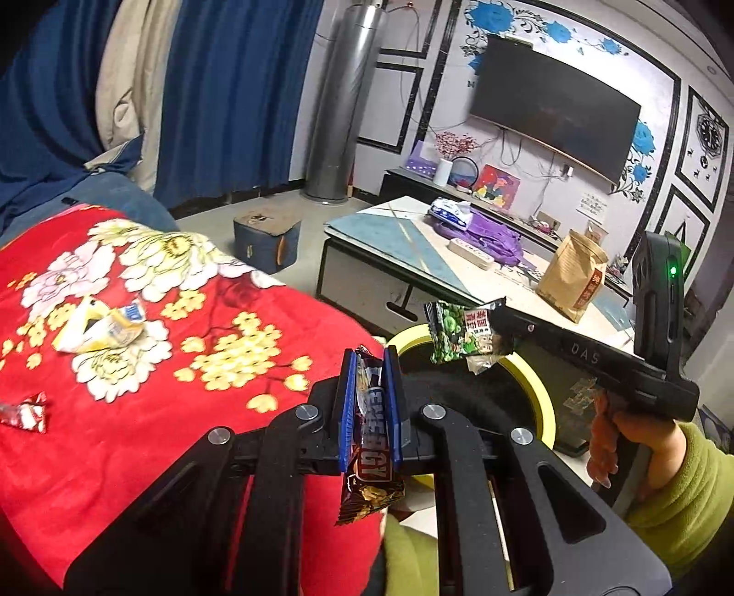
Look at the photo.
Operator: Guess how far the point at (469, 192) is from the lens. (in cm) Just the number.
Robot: 190.3
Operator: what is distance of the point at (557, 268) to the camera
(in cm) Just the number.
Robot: 71.9
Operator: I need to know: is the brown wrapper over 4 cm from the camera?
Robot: Yes.
